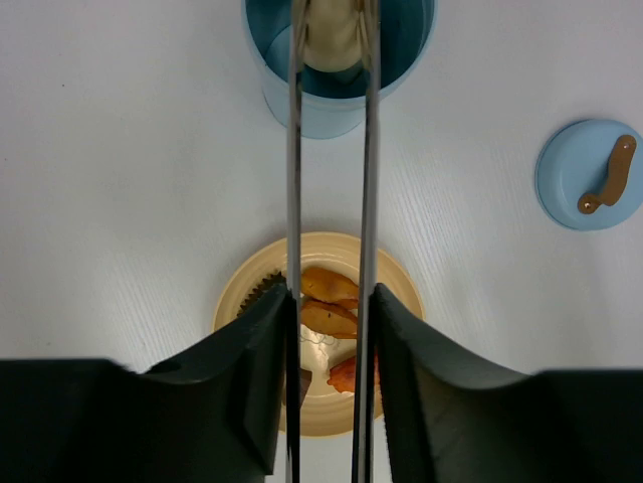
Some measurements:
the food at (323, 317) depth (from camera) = 14.2 inches
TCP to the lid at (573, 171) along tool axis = 8.1 inches
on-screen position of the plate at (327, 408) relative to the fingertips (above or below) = Below
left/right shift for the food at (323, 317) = Left 0.2 inches
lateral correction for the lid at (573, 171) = Right
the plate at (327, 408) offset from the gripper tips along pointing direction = 1.7 inches
